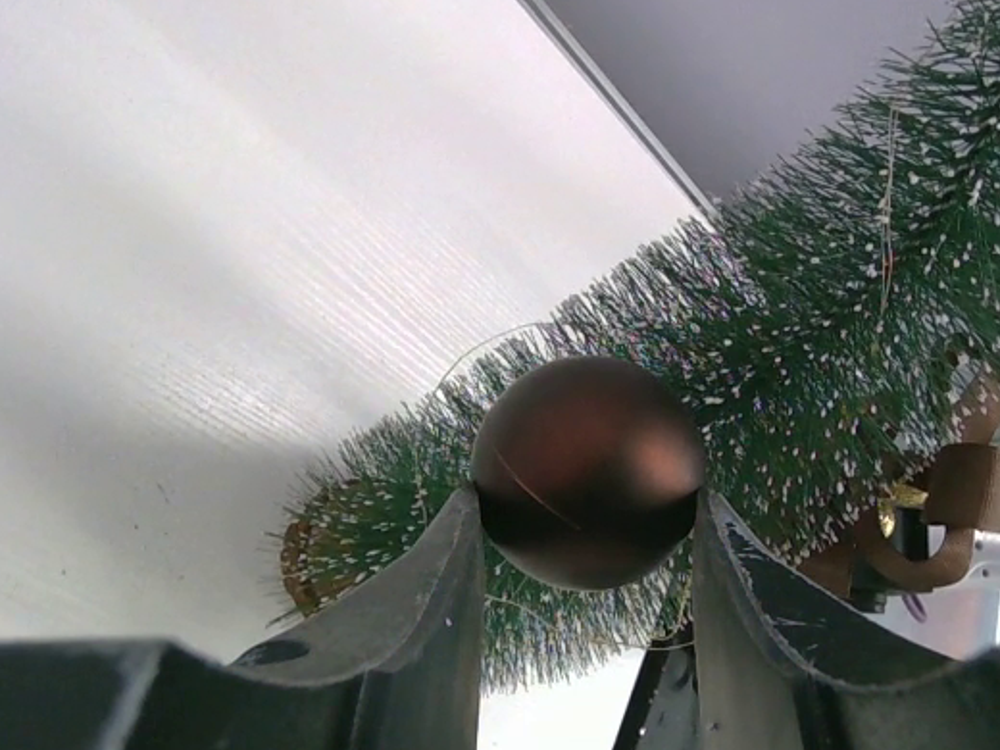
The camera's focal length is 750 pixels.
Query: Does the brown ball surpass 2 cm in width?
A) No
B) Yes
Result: B
